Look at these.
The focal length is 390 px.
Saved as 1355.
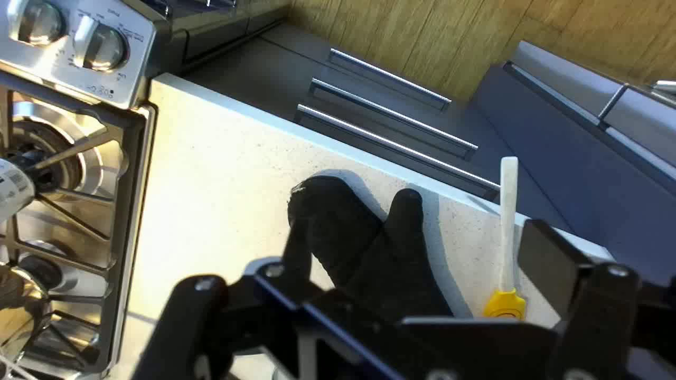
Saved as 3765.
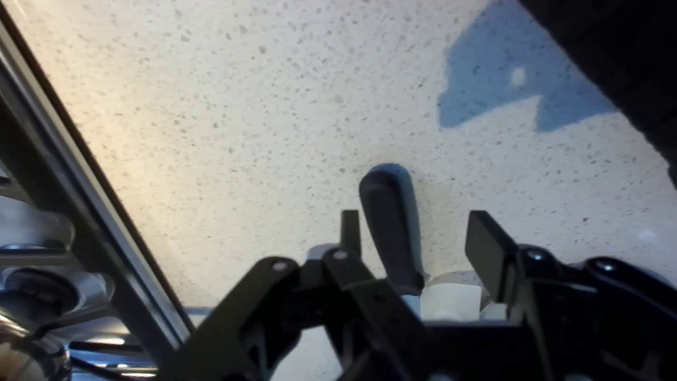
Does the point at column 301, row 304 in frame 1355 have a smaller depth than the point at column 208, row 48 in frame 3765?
yes
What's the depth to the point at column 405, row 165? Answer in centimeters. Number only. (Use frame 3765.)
26.1
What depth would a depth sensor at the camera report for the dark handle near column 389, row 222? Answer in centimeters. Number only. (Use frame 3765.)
27.0
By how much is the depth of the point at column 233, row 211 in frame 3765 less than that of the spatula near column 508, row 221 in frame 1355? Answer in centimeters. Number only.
21.6
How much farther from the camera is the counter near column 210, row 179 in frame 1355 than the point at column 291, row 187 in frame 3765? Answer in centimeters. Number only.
25.0
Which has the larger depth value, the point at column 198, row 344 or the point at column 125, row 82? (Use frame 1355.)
point at column 125, row 82
